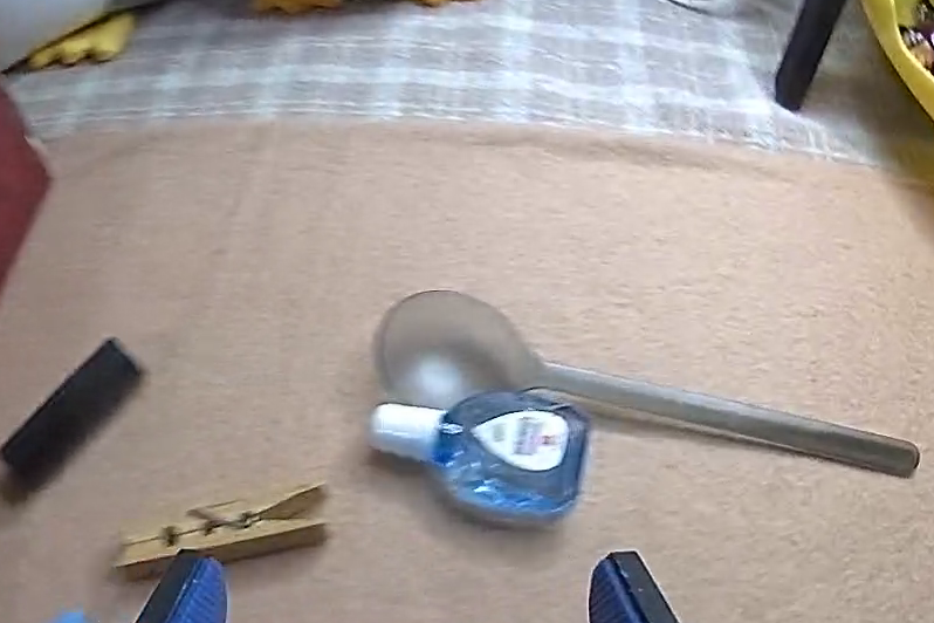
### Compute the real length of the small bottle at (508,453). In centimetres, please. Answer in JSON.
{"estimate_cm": 4.6}

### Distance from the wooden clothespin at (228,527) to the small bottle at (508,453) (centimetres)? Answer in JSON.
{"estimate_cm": 7.5}

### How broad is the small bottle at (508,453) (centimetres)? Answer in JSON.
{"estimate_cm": 3.1}

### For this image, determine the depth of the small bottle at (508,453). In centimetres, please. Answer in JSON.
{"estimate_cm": 17.9}

